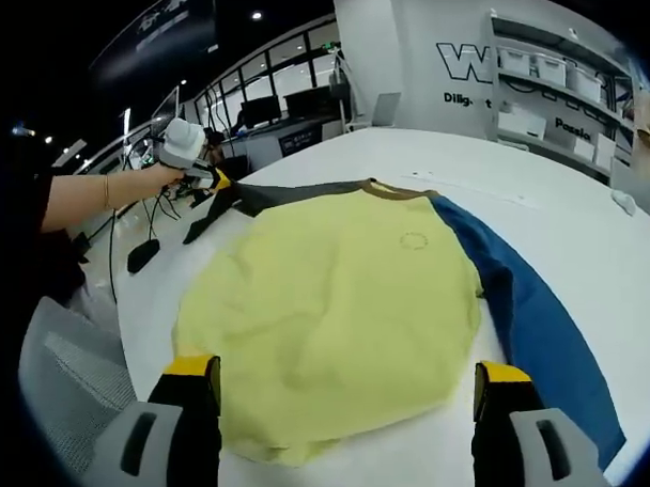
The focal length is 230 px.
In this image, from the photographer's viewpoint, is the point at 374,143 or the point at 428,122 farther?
the point at 428,122

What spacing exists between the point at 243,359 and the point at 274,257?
0.137m

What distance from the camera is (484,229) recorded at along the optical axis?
0.241 metres

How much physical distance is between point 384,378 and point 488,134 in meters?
2.629

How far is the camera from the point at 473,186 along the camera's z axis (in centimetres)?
35.7

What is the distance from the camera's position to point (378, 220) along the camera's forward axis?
0.304m

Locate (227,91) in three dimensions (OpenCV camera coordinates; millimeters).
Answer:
(-2387, -3655, 4096)

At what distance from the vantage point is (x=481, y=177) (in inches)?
15.21

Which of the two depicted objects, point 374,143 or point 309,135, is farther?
point 309,135

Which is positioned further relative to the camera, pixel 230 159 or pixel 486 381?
pixel 230 159

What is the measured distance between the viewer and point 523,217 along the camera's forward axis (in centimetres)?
25.6

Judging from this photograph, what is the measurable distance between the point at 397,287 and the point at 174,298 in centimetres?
29.1

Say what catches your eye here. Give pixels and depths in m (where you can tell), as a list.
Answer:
- white table (543, 207)
- blue sleeve (538, 324)
- garment (351, 302): 0.202 m

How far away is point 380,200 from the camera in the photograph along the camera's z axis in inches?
13.73

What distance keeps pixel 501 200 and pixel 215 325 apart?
473mm

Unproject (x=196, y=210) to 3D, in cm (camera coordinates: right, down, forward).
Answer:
(-34.3, -9.1, 52.5)

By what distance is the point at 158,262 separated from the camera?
357mm

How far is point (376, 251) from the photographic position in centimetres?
25.3
